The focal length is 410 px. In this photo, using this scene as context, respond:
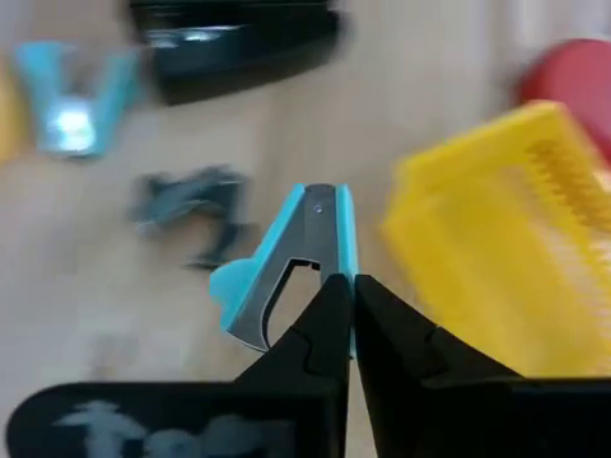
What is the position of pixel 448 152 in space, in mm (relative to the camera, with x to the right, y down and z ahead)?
(67, -36, 192)

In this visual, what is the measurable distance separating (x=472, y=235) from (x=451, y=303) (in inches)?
2.71

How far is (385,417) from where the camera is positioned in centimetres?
7.7

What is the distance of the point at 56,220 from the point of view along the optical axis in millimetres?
192

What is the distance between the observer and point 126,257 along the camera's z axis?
0.636 ft

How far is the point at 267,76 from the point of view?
0.764ft

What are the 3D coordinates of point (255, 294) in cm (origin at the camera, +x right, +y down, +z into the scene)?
(-1.4, 1.8, 11.7)

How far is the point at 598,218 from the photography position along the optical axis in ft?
0.700

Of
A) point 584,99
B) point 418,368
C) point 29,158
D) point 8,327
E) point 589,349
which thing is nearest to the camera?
point 418,368

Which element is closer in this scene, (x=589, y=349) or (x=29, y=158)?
(x=29, y=158)

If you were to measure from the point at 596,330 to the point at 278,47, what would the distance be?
238 mm

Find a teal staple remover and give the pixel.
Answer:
(287, 261)

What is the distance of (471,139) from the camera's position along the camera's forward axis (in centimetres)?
19.6

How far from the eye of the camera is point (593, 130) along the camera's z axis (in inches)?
10.33

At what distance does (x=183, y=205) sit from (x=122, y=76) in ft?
0.242

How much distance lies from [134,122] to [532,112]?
0.675 ft

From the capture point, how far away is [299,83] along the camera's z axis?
24.8 cm

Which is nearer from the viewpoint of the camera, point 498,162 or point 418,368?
point 418,368
